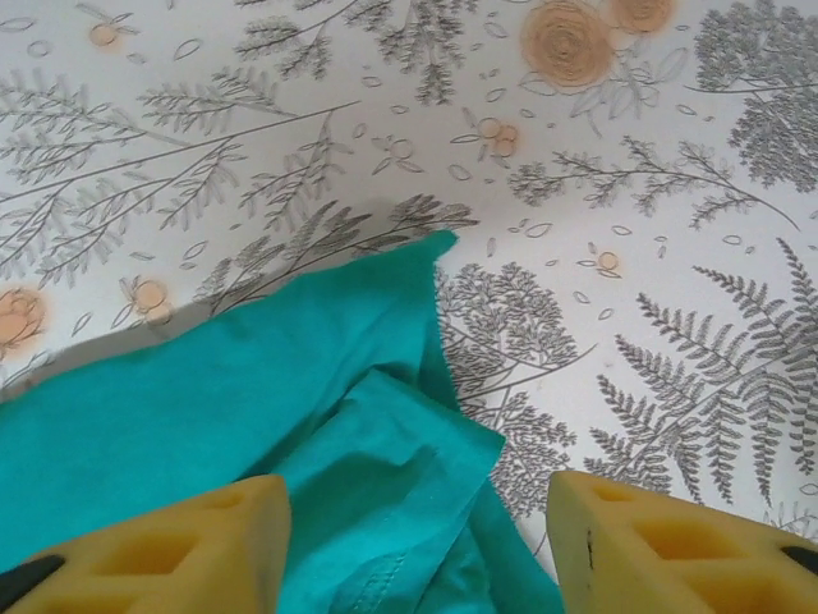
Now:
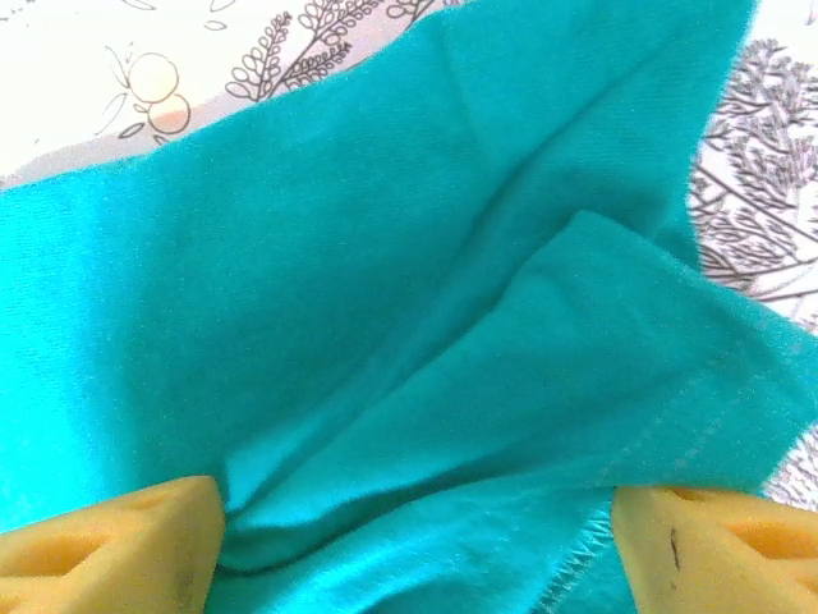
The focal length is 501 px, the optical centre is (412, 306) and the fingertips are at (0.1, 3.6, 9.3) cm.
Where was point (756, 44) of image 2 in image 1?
[468, 265]
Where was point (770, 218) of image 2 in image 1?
[487, 348]
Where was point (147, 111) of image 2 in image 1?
[145, 313]
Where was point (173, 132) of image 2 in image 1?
[161, 324]
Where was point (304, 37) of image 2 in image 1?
[238, 271]
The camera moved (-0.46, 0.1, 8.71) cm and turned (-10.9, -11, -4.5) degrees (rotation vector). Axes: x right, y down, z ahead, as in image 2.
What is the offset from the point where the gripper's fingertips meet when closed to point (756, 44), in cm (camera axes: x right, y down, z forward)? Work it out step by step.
Same point in image 1: (468, 265)
Lens distortion: small
With the camera's turn undone = (468, 265) rotated by (10.9, 11, 4.5) degrees = (580, 171)
Parallax in x = 580 - 756 = -176 px
Pixels from centre = 580 - 412 = 168 px
Depth = (focal length * move right - pixels from centre * move ahead) / parallax = (501 * (-0.46) - 168 * 8.71) / (-176) = (-230.46 - 1463.28) / (-176) = -1693.74 / (-176) = 9.6 cm
Right of the camera = (x - centre x) * depth / focal length = (756 - 412) * 9.6 / 501 = 6.6 cm
Down from the camera = (y - centre y) * depth / focal length = (44 - 306) * 9.6 / 501 = -5.0 cm
From the fingertips = (right, down, depth) - fingertips = (6.6, -5.0, 9.6) - (0.1, 3.6, 9.3) = (6.5, -8.6, 0.3) cm
Between the fingers? no
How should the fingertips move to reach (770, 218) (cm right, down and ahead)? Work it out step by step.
Same point in image 1: (487, 348)
Lens distortion: small
With the camera's turn undone = (487, 348) rotated by (10.9, 11, 4.5) degrees = (590, 262)
Parallax in x = 590 - 770 = -180 px
Pixels from centre = 590 - 412 = 178 px
Depth = (focal length * move right - pixels from centre * move ahead) / parallax = (501 * (-0.46) - 178 * 8.71) / (-180) = (-230.46 - 1550.38) / (-180) = -1780.84 / (-180) = 9.9 cm
Right of the camera = (x - centre x) * depth / focal length = (770 - 412) * 9.9 / 501 = 7.1 cm
Down from the camera = (y - centre y) * depth / focal length = (218 - 306) * 9.9 / 501 = -1.7 cm
From the fingertips = (right, down, depth) - fingertips = (7.1, -1.7, 9.9) - (0.1, 3.6, 9.3) = (7.0, -5.3, 0.6) cm
Between the fingers? no
